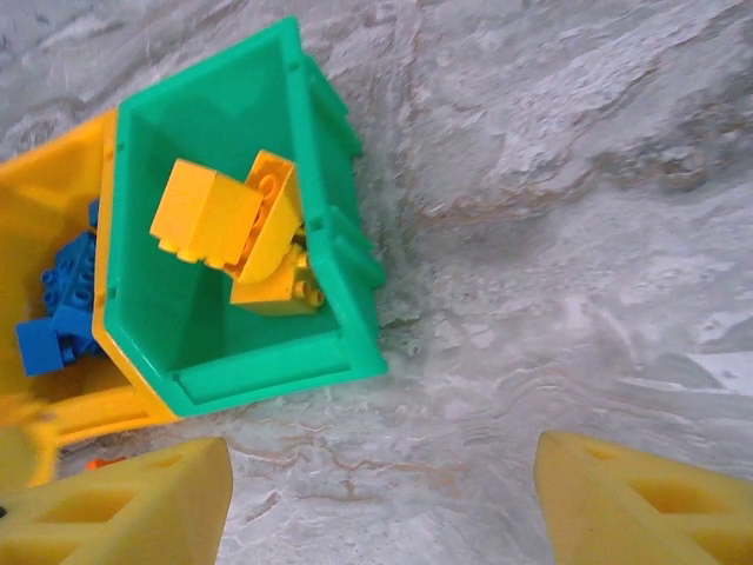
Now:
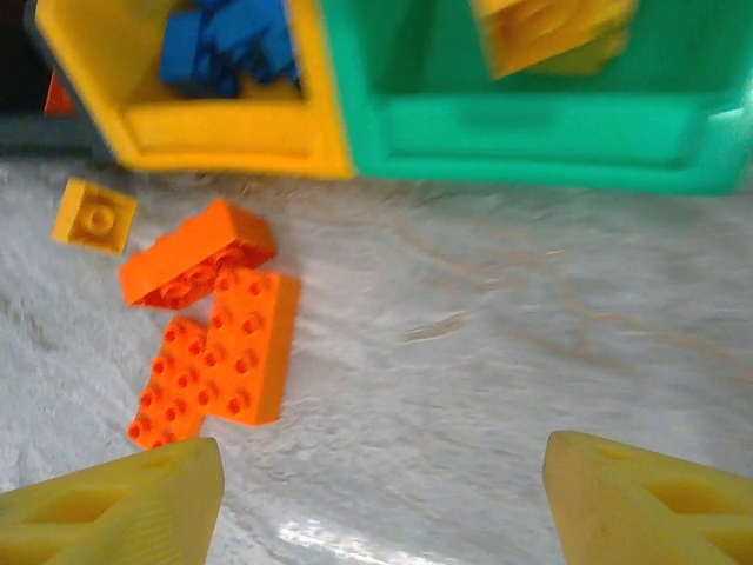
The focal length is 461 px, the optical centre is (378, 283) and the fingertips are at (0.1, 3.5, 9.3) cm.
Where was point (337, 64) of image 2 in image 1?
[137, 363]
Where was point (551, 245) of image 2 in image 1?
[318, 423]
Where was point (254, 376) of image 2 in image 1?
out of view
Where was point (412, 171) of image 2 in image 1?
[215, 405]
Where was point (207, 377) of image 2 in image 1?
out of view
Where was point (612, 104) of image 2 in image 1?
[296, 347]
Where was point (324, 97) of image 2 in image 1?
[137, 382]
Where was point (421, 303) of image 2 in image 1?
[251, 490]
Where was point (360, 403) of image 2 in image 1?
out of view
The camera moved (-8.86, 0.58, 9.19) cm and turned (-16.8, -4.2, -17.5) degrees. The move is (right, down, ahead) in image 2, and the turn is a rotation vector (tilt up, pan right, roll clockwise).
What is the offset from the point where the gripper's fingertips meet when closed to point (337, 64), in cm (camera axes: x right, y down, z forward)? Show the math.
Match in image 1: (137, 363)
Lens distortion: small
With the camera's turn undone = (137, 363) rotated by (16.8, 4.2, 17.5) degrees = (183, 159)
Disparity in x = 183 - 337 = -154 px
Pixels from centre = 183 - 378 = -195 px
Depth = (focal length · move right - pixels from centre · move ahead) / disparity = (461 · (-8.86) - (-195) · 9.19) / (-154) = (-4084.46 - (-1792.05)) / (-154) = -2292.41 / (-154) = 14.9 cm
Right of the camera = (x - centre x) · depth / focal length = (337 - 378) · 14.9 / 461 = -1.3 cm
Down from the camera = (y - centre y) · depth / focal length = (64 - 283) · 14.9 / 461 = -7.1 cm
Offset = (right, down, depth) - fingertips = (-1.3, -7.1, 14.9) - (0.1, 3.5, 9.3) = (-1.4, -10.6, 5.6) cm
Between the fingers? no
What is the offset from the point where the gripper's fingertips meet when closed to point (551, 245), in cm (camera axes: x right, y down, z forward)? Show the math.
Match in image 1: (318, 423)
Lens distortion: small
With the camera's turn undone = (318, 423) rotated by (16.8, 4.2, 17.5) degrees = (336, 267)
Disparity in x = 336 - 551 = -215 px
Pixels from centre = 336 - 378 = -42 px
Depth = (focal length · move right - pixels from centre · move ahead) / disparity = (461 · (-8.86) - (-42) · 9.19) / (-215) = (-4084.46 - (-385.98)) / (-215) = -3698.48 / (-215) = 17.2 cm
Right of the camera = (x - centre x) · depth / focal length = (551 - 378) · 17.2 / 461 = 6.5 cm
Down from the camera = (y - centre y) · depth / focal length = (245 - 283) · 17.2 / 461 = -1.4 cm
Offset = (right, down, depth) - fingertips = (6.5, -1.4, 17.2) - (0.1, 3.5, 9.3) = (6.4, -4.9, 7.9) cm
Between the fingers? no
